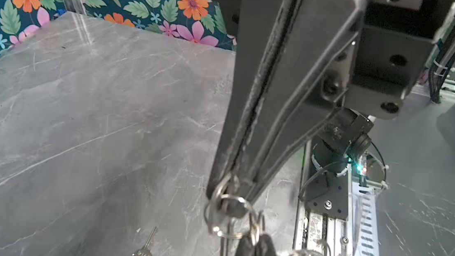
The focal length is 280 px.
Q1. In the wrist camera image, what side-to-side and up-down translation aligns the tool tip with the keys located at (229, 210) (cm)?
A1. left: 0.8 cm, up: 1.5 cm

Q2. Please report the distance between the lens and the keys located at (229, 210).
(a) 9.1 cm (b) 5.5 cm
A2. a

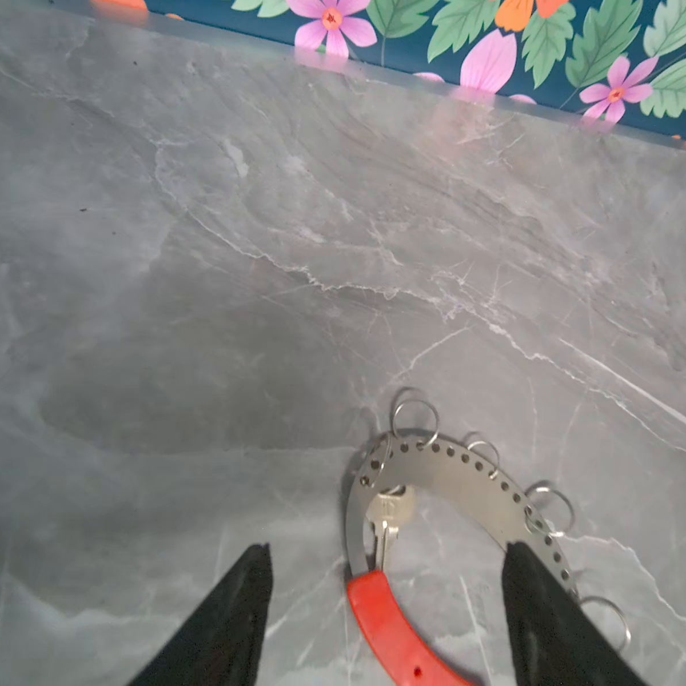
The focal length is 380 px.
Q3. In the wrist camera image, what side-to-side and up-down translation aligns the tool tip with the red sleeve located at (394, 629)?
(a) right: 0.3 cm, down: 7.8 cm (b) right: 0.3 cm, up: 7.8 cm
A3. a

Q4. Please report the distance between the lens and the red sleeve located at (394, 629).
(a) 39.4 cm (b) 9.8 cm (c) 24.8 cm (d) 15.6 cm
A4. d

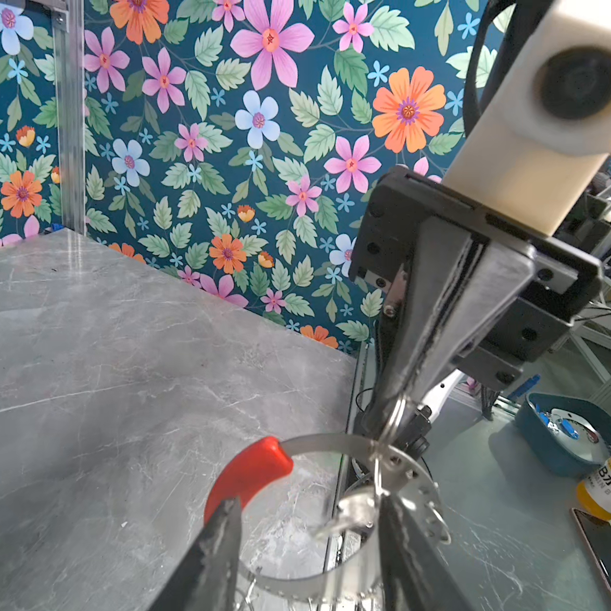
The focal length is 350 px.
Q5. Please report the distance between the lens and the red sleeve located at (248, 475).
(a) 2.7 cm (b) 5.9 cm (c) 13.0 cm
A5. c

